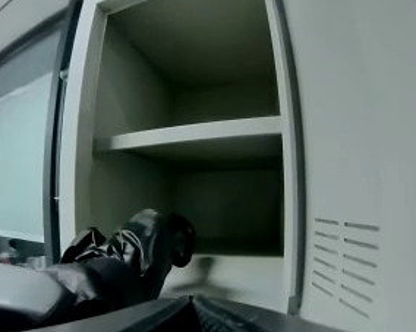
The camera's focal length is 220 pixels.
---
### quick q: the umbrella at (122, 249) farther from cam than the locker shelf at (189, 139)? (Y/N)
N

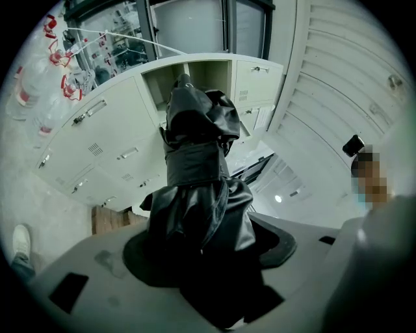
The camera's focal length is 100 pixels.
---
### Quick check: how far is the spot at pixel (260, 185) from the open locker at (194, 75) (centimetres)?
481.8 cm

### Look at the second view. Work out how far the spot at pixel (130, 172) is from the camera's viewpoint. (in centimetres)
52.7 cm

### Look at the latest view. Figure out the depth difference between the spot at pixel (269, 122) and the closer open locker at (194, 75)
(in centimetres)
98.3 cm

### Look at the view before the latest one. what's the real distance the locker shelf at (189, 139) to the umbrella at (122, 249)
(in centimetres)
15.0 cm

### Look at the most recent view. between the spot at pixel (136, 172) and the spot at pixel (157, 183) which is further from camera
the spot at pixel (157, 183)

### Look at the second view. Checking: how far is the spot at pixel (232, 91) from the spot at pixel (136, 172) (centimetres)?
76.3 cm

